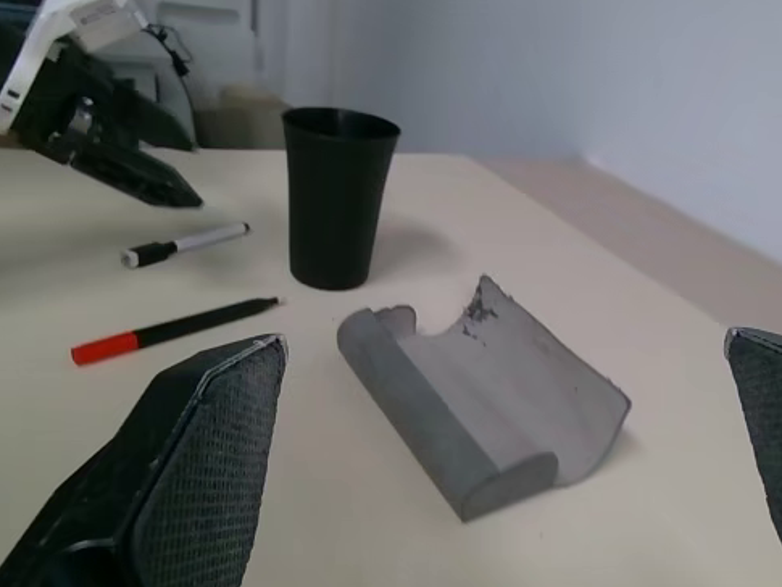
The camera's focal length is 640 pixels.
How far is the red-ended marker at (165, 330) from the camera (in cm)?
39.1
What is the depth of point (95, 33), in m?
0.37
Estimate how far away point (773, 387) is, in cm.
8.6
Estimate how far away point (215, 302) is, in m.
0.43
